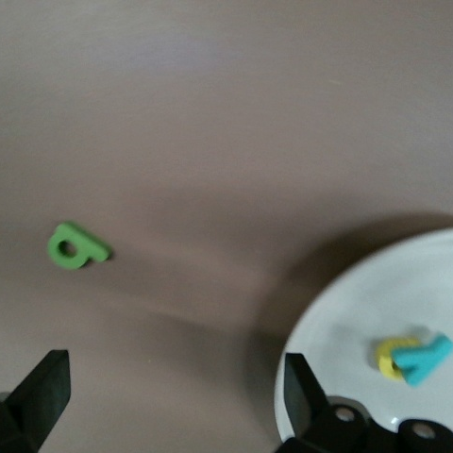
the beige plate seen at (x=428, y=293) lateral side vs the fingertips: Right.
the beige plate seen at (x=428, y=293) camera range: 209 millimetres.
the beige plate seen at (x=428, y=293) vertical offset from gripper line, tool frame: Up by 17 millimetres.
